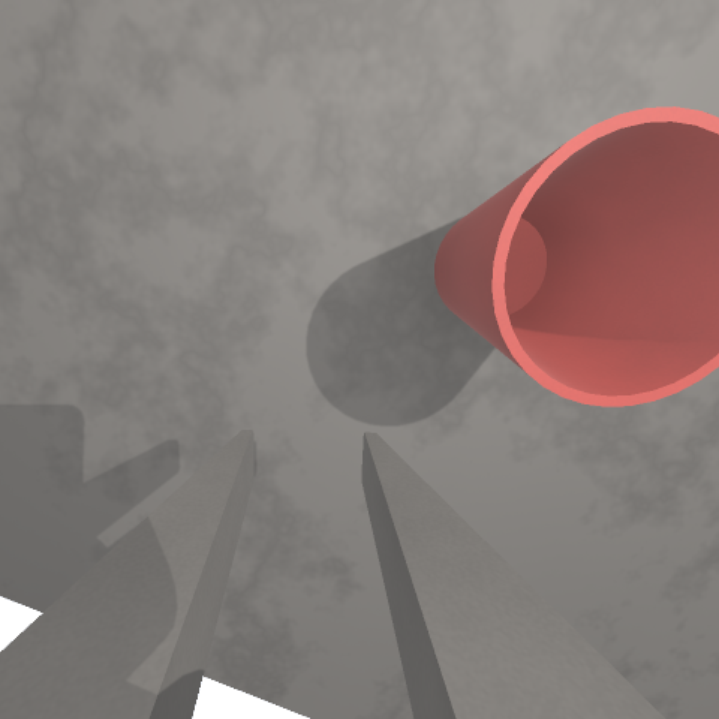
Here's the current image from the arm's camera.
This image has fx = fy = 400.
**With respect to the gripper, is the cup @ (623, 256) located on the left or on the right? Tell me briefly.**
Right, no doubt.

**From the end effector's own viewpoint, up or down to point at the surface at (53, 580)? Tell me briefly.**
The gripper should go down.

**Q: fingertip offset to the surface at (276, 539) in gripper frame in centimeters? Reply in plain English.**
1.7 cm to the left, 8.3 cm down and 7.0 cm forward, gripper frame.

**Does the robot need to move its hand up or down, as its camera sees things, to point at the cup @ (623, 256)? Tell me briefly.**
Up, in the camera frame.

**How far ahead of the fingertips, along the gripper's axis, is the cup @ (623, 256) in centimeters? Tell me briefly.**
That'd be 3.4 cm.

